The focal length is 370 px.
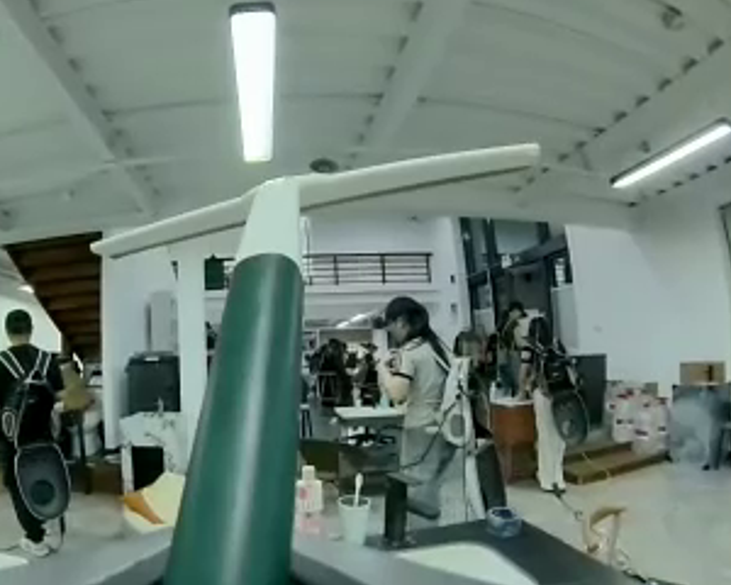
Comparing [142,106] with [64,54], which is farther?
[142,106]

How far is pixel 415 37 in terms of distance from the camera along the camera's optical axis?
1.861m

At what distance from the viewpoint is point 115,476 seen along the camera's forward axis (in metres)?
2.536

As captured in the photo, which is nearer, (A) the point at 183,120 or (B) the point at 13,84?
(B) the point at 13,84

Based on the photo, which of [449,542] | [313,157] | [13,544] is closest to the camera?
[449,542]

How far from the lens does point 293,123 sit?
2.562m

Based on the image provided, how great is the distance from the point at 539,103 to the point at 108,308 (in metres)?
4.062

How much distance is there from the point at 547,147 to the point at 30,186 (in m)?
4.571

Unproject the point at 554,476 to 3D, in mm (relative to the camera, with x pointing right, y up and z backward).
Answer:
(1767, -1533, -3115)

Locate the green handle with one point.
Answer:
(240, 418)

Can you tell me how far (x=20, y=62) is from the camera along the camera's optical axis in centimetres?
125.8

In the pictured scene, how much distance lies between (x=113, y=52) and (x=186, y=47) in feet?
1.307

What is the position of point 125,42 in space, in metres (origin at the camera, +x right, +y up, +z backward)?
(-1.110, 1.367, -1.468)

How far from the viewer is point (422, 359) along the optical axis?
6.213 ft

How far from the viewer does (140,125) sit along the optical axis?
2.141 meters

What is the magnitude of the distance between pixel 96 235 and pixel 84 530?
10.228ft

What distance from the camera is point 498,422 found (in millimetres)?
3568

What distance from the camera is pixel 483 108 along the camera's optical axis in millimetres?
2680
